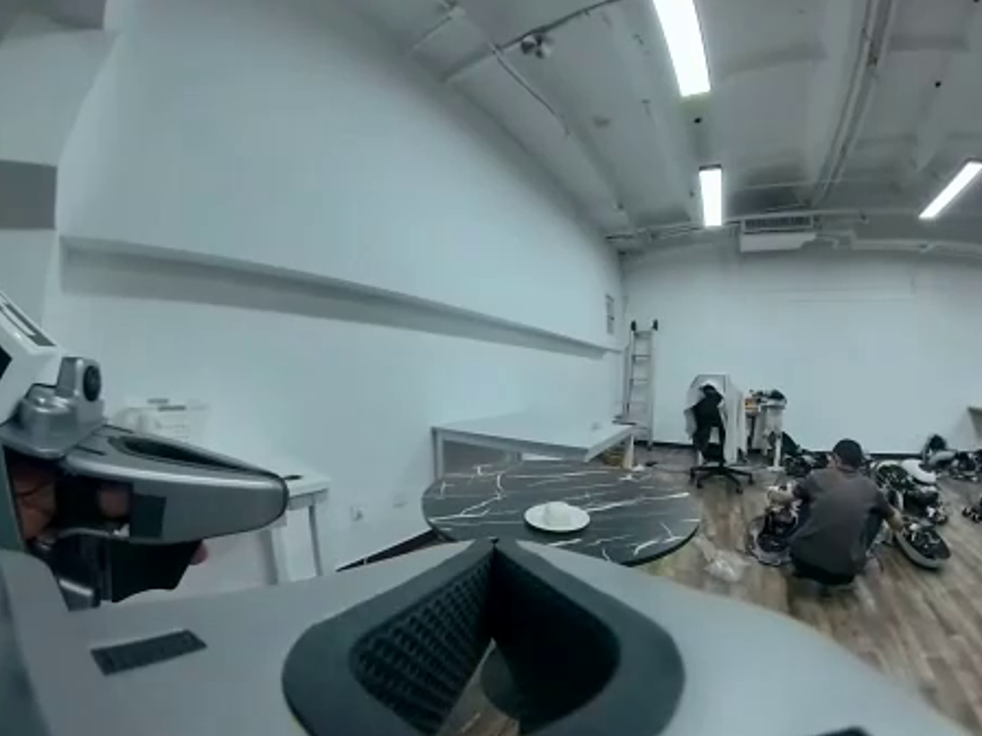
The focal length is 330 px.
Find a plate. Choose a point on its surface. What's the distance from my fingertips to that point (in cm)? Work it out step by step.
Where the fingertips would meet: at (478, 526), depth: about 10.7 cm
Plate: at (560, 515), depth: about 74.8 cm
Ahead = object depth - fingertip depth = 74.8 - 10.7 = 64.1 cm
Right of the fingertips: about 15.3 cm
Down from the fingertips: about 29.4 cm
Distance = sqrt(ahead^2 + right^2 + down^2) = sqrt(64.1^2 + 15.3^2 + 29.4^2) = 72.2 cm
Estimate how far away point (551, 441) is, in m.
1.550
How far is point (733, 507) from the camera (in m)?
2.270
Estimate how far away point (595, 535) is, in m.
0.672
